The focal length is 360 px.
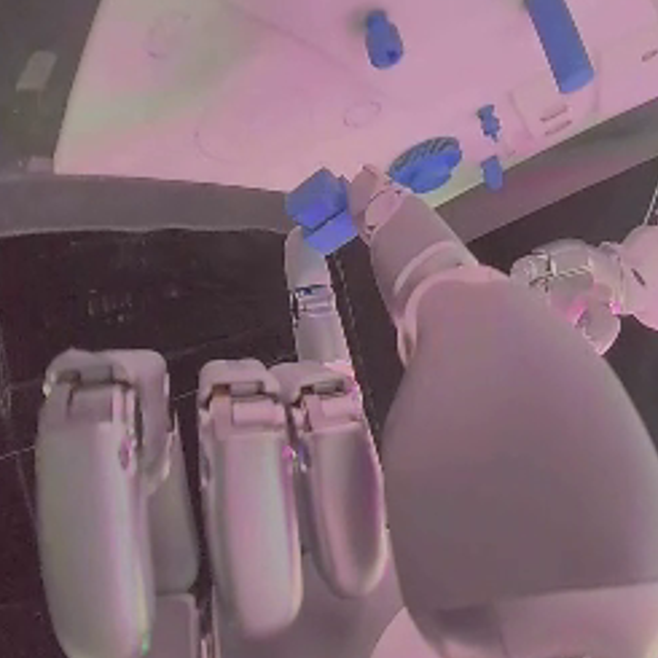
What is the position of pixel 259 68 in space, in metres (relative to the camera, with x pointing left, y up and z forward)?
(0.033, 0.090, 0.143)

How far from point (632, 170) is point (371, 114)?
72.6cm

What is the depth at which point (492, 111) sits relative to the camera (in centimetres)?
21.9

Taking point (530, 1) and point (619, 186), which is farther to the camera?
point (619, 186)

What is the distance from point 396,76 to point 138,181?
0.151 meters

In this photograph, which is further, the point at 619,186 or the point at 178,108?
the point at 619,186

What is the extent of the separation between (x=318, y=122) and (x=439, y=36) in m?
0.083

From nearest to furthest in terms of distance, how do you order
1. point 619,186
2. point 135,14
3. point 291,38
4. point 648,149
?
point 135,14 → point 291,38 → point 648,149 → point 619,186

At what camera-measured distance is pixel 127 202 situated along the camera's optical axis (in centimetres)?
21.2

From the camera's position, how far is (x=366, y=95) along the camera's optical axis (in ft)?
0.597

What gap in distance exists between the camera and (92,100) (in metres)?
0.125

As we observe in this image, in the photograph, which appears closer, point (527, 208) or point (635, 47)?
point (635, 47)

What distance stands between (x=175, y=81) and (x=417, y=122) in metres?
0.155

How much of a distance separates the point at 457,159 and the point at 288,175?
13.5 centimetres

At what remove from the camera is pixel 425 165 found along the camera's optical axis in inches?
10.20

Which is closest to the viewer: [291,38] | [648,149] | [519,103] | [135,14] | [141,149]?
[135,14]

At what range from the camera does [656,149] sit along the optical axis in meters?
0.434

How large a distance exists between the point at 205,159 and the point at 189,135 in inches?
1.03

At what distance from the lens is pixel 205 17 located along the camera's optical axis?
0.110m

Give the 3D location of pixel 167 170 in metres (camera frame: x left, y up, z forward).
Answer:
(0.095, 0.072, 0.195)

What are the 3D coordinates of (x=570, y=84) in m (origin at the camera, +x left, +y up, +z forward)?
(-0.090, 0.077, 0.106)

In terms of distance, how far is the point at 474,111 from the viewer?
22.4 centimetres

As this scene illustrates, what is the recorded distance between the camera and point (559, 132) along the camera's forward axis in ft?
0.889
